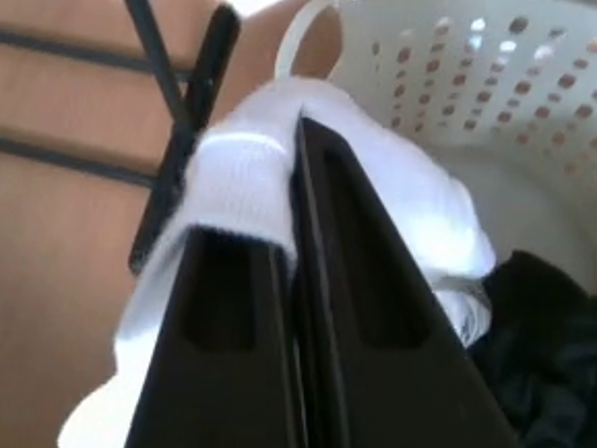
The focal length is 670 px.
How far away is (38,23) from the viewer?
38.48 inches

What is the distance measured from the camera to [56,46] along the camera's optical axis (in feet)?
3.13

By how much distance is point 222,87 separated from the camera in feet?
3.08

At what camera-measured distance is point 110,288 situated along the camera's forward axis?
2.822 feet

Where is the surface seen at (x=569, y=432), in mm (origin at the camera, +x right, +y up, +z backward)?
(174, -134, -468)

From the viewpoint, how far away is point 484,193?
2.865 ft

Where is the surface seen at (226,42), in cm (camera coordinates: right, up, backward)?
(-10.4, 26.1, -94.2)

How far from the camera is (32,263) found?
868 mm

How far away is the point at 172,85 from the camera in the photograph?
766mm

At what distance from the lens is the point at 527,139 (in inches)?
32.40

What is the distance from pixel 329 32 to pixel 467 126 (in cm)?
25.2

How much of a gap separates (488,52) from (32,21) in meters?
0.68

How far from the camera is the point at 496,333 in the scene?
542 mm

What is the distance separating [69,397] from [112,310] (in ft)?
0.38

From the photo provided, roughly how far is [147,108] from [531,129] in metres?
0.50

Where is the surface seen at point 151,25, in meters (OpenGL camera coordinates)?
(-0.146, 0.197, -0.645)

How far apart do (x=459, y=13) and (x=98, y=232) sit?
0.53 metres
